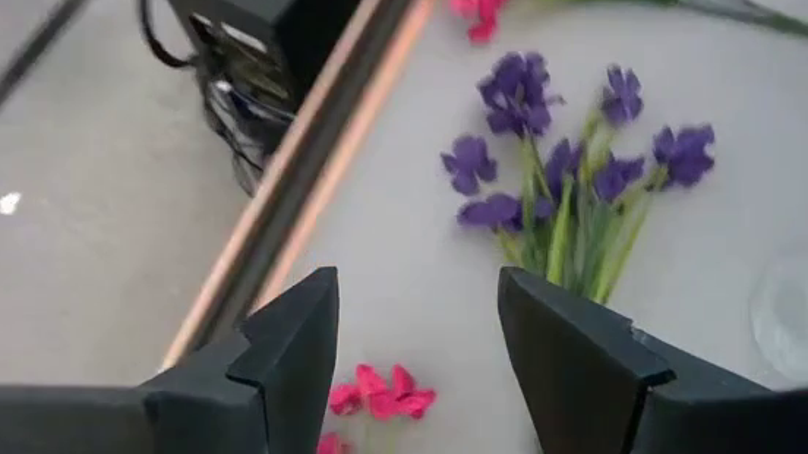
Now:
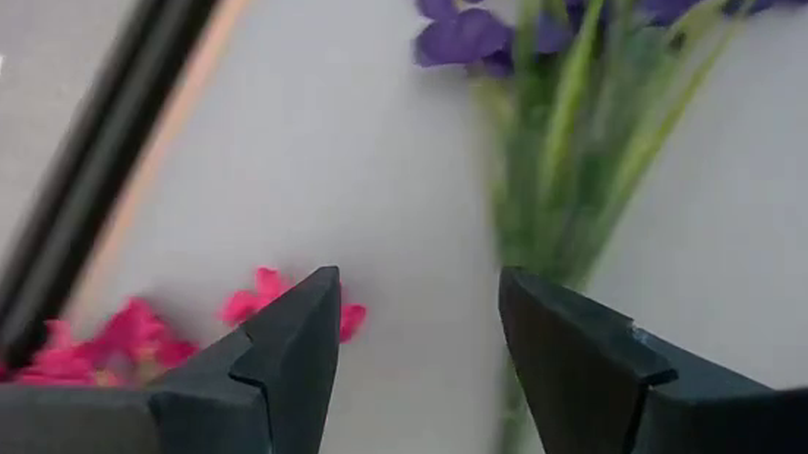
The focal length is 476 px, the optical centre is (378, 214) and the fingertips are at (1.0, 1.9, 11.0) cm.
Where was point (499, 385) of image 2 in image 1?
[526, 452]
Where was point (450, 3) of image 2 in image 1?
[476, 184]
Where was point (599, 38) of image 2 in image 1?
[573, 207]
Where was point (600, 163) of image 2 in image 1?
[583, 283]
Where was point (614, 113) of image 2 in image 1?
[587, 253]
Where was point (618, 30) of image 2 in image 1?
[583, 202]
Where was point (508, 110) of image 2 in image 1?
[520, 254]
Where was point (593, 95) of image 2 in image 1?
[572, 245]
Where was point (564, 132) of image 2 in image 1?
[558, 265]
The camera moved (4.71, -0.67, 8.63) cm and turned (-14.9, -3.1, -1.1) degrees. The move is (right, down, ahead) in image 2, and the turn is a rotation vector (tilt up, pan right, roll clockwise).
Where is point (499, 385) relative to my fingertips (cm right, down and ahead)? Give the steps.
In image 1: (526, 452)
Lens distortion: small
Without the rotation = (526, 452) rotated by (14.9, 3.1, 1.1) degrees = (537, 318)
Shift in y = 318 − 385 = -67 px
Pixels from centre = 318 − 214 = 104 px
Depth = (focal length × move down − pixels from centre × move ahead) ÷ shift = (476 × (-0.67) − 104 × 8.63) ÷ (-67) = (-318.92 − 897.52) ÷ (-67) = -1216.44 ÷ (-67) = 18.2 cm
Right of the camera = (x − centre x) × depth ÷ focal length = (499 − 378) × 18.2 ÷ 476 = 4.6 cm
Down from the camera = (y − centre y) × depth ÷ focal length = (385 − 214) × 18.2 ÷ 476 = 6.5 cm
Offset = (right, down, depth) − fingertips = (4.6, 6.5, 18.2) − (1.0, 1.9, 11.0) = (3.6, 4.6, 7.2) cm
Between the fingers? no
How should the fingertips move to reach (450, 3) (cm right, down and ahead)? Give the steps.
In image 1: (476, 184)
Lens distortion: small
Without the rotation = (476, 184) rotated by (14.9, 3.1, 1.1) degrees = (511, 56)
Shift in x = 511 − 450 = 61 px
Pixels from centre = 511 − 378 = 133 px
Depth = (focal length × move right − pixels from centre × move ahead) ÷ shift = (476 × 4.71 − 133 × 8.63) ÷ 61 = (2241.96 − 1147.79) ÷ 61 = 1094.17 ÷ 61 = 17.9 cm
Right of the camera = (x − centre x) × depth ÷ focal length = (450 − 378) × 17.9 ÷ 476 = 2.7 cm
Down from the camera = (y − centre y) × depth ÷ focal length = (3 − 214) × 17.9 ÷ 476 = -7.9 cm
Offset = (right, down, depth) − fingertips = (2.7, -7.9, 17.9) − (1.0, 1.9, 11.0) = (1.7, -9.8, 6.9) cm
Between the fingers? no
